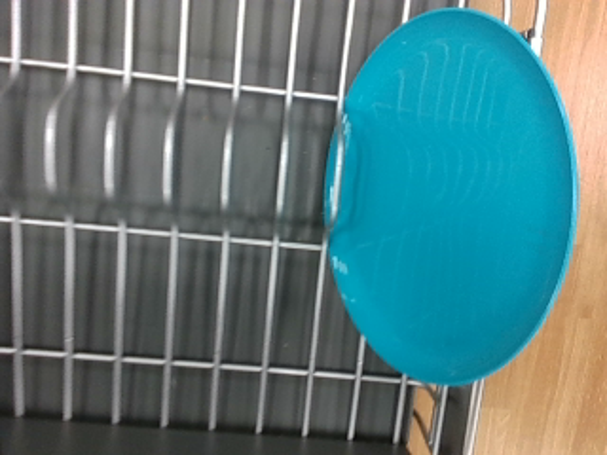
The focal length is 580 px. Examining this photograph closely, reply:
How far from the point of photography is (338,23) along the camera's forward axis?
1.146 ft

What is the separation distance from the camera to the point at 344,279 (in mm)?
347

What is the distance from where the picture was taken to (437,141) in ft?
0.96

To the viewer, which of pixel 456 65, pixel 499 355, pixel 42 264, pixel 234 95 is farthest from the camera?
pixel 42 264

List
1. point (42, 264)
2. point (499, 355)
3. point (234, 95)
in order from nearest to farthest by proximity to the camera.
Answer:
point (499, 355) → point (234, 95) → point (42, 264)

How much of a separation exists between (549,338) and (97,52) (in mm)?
362

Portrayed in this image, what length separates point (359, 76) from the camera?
1.058 ft

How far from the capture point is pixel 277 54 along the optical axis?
35.0cm

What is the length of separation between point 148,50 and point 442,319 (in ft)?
0.75

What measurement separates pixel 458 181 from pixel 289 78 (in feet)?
0.38

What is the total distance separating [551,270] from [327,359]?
0.630ft

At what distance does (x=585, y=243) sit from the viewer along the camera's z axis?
41.6cm

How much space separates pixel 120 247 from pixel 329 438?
18.7 cm

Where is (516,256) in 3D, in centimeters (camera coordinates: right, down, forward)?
(8.7, 1.3, 24.9)

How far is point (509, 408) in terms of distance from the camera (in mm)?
438

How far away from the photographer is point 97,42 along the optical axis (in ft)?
1.13

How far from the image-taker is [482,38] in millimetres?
257

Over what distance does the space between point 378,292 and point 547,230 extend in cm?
11.5

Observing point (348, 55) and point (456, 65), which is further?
point (348, 55)

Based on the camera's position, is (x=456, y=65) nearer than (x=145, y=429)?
Yes

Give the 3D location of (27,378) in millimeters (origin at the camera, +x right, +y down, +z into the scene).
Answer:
(-183, 97, 375)

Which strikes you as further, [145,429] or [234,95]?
[145,429]

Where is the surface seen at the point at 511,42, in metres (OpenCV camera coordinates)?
(0.083, -0.077, 0.245)
